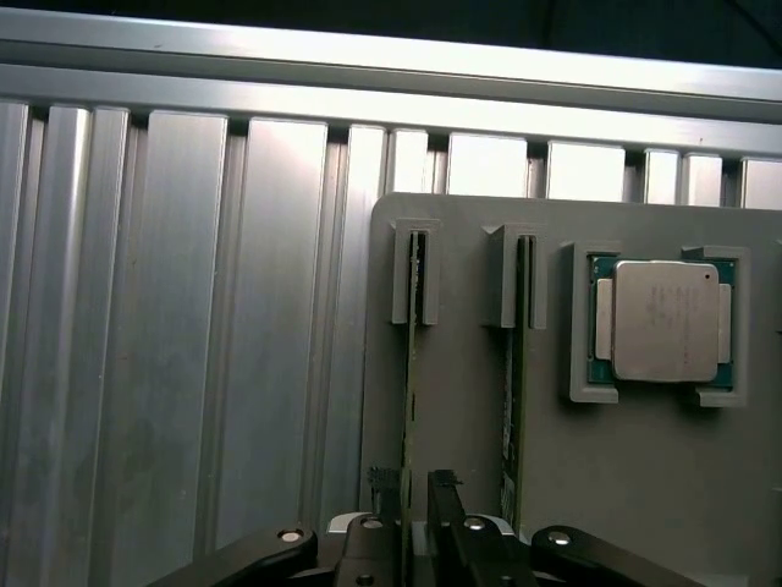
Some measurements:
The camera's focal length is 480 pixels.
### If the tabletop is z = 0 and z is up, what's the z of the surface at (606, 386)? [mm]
~19 millimeters

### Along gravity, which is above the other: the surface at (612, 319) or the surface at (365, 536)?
the surface at (365, 536)

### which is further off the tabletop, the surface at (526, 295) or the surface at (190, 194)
the surface at (526, 295)

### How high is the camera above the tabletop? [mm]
~190 millimeters

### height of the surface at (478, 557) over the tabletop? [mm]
~98 millimeters

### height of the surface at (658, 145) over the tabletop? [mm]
~0 millimeters

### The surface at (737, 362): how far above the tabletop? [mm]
~20 millimeters

